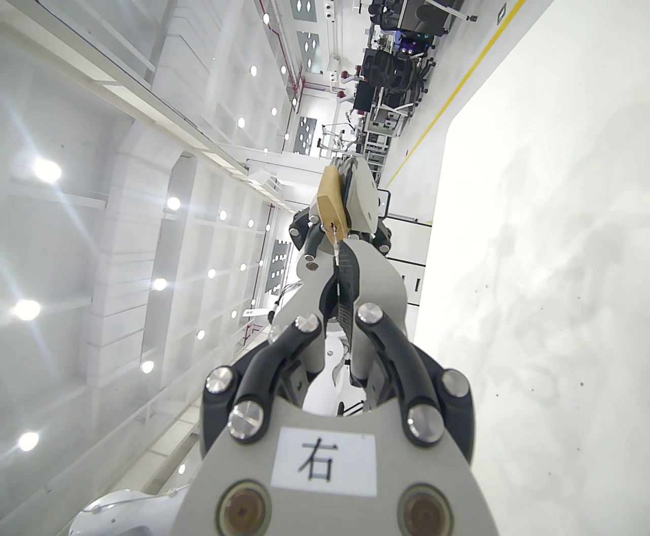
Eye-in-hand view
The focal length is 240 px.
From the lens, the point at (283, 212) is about 6.76 meters away.
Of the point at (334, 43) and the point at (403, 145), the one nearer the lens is the point at (403, 145).
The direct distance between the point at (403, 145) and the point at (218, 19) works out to 3.89 meters.
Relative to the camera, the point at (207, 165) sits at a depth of 4.36 meters.
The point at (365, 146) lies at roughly 5.74 meters from the camera.
